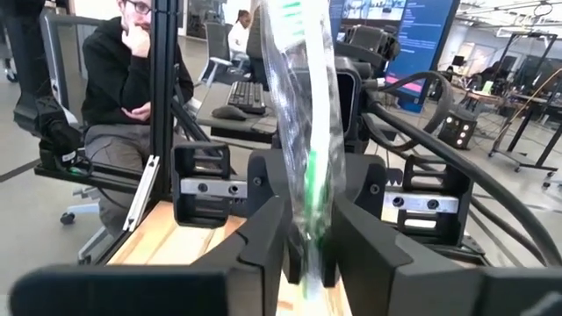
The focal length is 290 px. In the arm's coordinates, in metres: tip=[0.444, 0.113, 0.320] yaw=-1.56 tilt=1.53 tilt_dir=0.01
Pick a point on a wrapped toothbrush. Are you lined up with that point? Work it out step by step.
Wrapped toothbrush: pixel (308, 175)
Where the gripper would land if lowered vertically: (308, 207)
Offset right in the picture ≈ -0.003 m
Offset up in the picture ≈ -0.005 m, ignoring height (the point only appears above the landing spot because of the viewpoint)
Picture right, in the arm's axes = (cos(yaw), sin(yaw)) = (cos(-1.56), sin(-1.56)) = (0.011, -1.000)
Picture up, in the arm's axes = (-sin(yaw), cos(yaw)) = (1.000, 0.011)
Move = offset right × picture right + offset up × picture up = -0.003 × (0.011, -1.000) + (-0.005) × (1.000, 0.011) = (-0.005, 0.003) m
Goal = tip + move = (0.444, 0.113) + (-0.005, 0.003) = (0.439, 0.116) m
Length of the move = √((-0.005)² + 0.003²) = 0.006 m
Lined up (within 0.02 m)? 0.006 < 0.02, so yes
